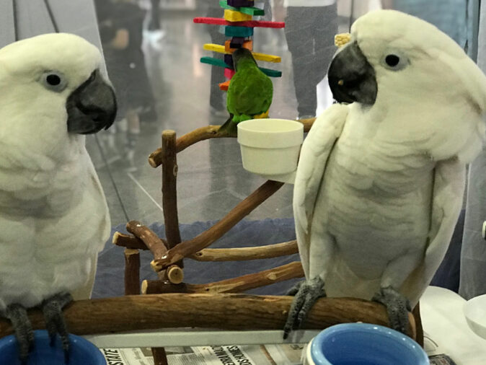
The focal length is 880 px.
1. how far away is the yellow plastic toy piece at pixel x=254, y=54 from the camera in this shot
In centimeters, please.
153.9 cm.
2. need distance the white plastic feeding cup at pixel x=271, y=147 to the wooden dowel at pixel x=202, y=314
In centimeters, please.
41.7 cm.
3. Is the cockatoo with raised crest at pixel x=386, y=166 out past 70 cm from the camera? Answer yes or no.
Yes.
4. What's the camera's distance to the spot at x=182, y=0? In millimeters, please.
2005 mm.
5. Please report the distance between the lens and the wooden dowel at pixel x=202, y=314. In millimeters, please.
995 mm.
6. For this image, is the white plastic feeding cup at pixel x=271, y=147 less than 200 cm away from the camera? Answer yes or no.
Yes.
